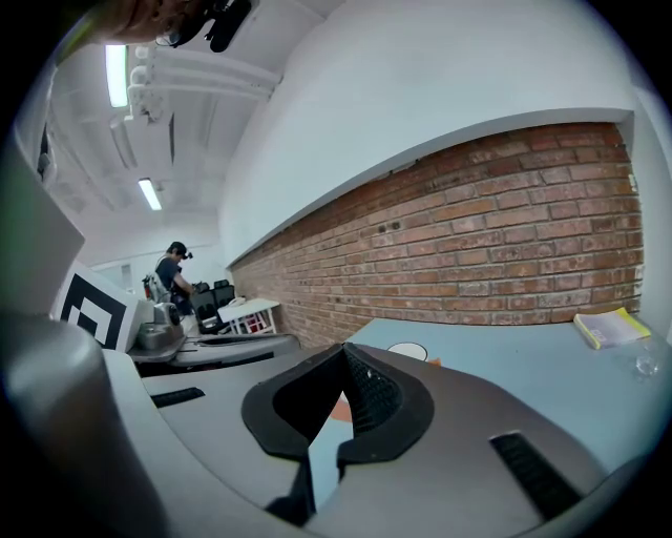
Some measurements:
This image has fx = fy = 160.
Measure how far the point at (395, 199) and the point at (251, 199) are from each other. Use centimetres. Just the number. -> 145.1
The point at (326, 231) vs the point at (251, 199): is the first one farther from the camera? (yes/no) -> no
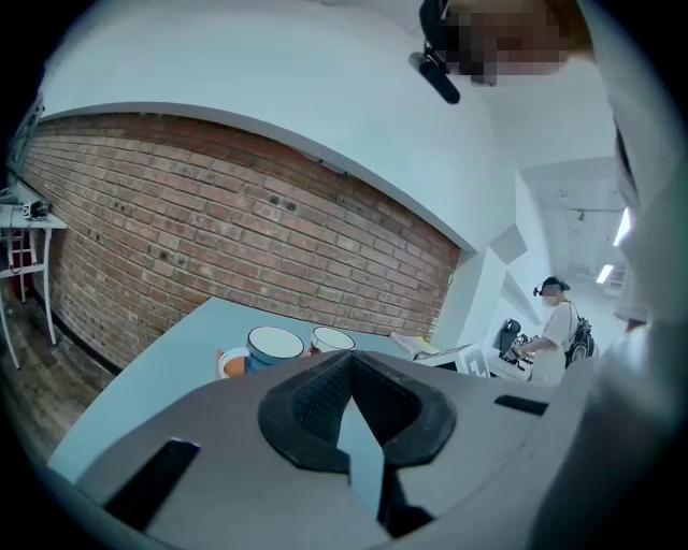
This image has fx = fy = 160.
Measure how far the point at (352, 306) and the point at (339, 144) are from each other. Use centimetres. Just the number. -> 67.0
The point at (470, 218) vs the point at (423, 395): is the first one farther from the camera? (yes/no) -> yes
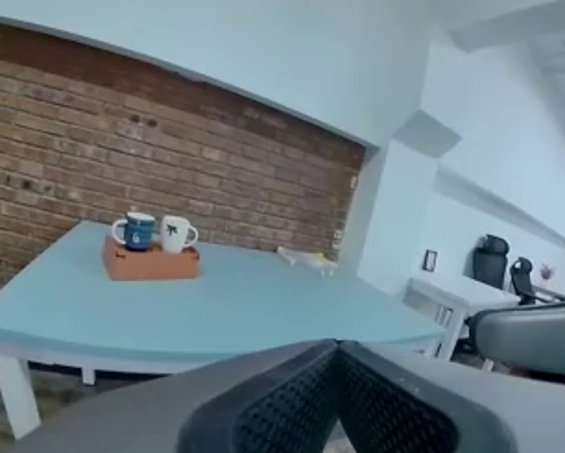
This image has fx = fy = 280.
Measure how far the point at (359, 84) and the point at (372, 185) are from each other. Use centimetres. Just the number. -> 52.0
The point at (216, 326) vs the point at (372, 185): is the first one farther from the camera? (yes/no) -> no
